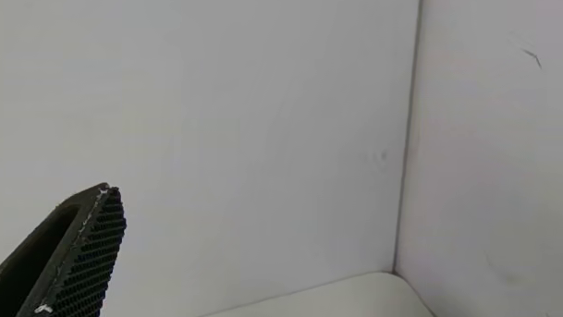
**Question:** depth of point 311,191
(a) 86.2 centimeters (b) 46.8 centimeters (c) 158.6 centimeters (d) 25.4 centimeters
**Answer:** b

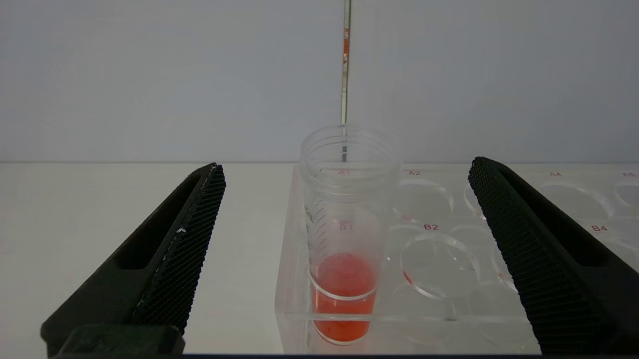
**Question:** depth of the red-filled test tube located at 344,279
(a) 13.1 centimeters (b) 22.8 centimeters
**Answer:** a

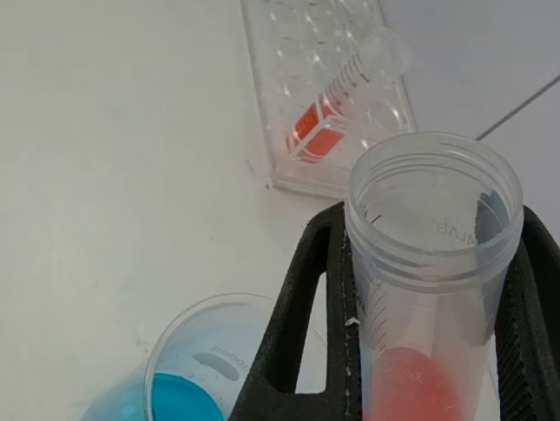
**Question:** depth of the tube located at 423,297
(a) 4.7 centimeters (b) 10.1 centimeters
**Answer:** b

